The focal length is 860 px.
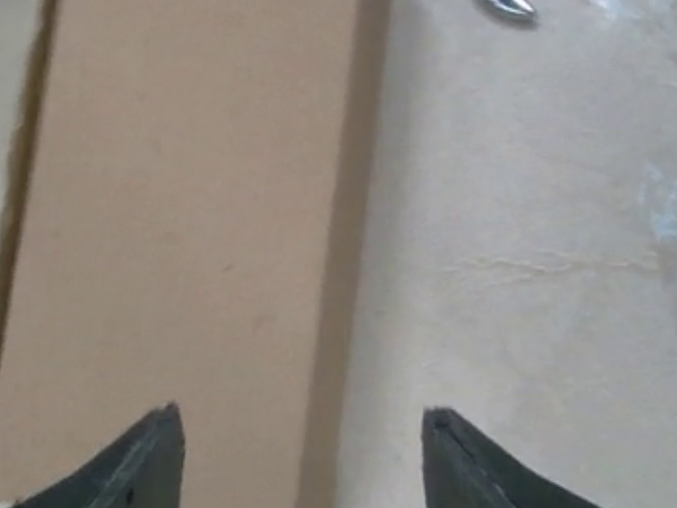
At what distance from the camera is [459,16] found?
281 mm

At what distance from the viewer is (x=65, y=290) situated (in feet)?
0.778

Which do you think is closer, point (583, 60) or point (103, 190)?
point (103, 190)

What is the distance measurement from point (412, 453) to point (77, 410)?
0.101m

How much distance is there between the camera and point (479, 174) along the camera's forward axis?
0.272m

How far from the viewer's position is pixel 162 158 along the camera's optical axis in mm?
237

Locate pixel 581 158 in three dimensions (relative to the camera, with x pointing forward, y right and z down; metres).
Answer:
(0.267, 0.075, -0.030)

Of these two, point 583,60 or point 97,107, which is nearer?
point 97,107

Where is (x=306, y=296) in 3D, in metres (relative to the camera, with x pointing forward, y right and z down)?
(0.225, -0.009, 0.011)

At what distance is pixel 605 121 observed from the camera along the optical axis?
267 mm

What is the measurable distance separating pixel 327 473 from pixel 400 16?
149 millimetres

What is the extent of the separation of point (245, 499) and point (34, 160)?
0.114 meters

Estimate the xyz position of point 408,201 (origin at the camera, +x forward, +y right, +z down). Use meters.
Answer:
(0.275, 0.022, -0.017)

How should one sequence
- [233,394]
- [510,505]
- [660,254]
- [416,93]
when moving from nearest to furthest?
[510,505]
[233,394]
[660,254]
[416,93]

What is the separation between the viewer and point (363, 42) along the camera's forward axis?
24.3 centimetres

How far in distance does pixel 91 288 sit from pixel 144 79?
0.200 feet

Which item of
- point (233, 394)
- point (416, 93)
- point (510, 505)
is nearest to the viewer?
point (510, 505)

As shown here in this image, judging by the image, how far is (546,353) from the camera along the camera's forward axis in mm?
261

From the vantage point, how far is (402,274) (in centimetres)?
27.3

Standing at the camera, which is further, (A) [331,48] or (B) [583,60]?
(B) [583,60]

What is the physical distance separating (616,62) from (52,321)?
0.188 meters

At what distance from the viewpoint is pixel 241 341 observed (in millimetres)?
226

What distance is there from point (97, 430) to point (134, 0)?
12.2 centimetres
